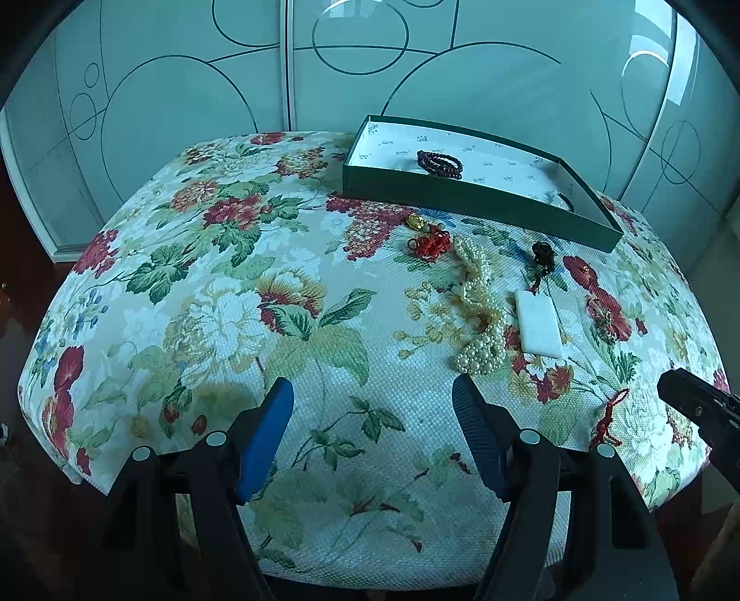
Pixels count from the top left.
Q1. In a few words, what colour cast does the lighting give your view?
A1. A cool, bluish-green tint

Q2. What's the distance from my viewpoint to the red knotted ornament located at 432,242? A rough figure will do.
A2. Approximately 8 in.

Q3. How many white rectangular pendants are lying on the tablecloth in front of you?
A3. There is one white rectangular pendant on the tablecloth.

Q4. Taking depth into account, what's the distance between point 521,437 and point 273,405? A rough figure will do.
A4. Approximately 3 in.

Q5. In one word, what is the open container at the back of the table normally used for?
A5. Storage

